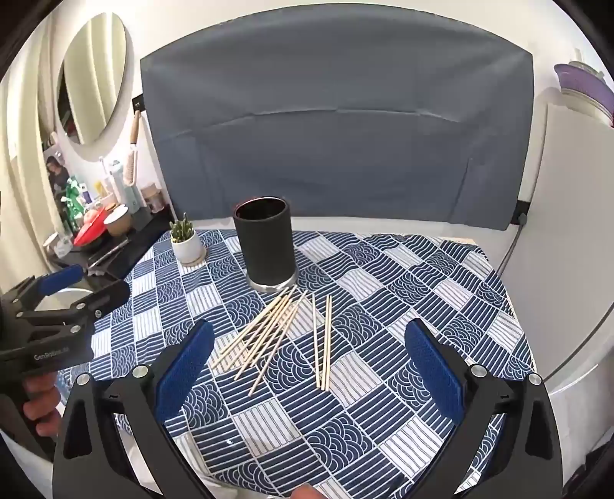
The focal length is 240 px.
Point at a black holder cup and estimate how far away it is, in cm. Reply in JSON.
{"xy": [263, 226], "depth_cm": 39.9}
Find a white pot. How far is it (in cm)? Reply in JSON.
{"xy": [188, 251], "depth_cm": 54.3}
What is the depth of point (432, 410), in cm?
25.9
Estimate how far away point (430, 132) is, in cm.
48.1
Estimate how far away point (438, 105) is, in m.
0.431
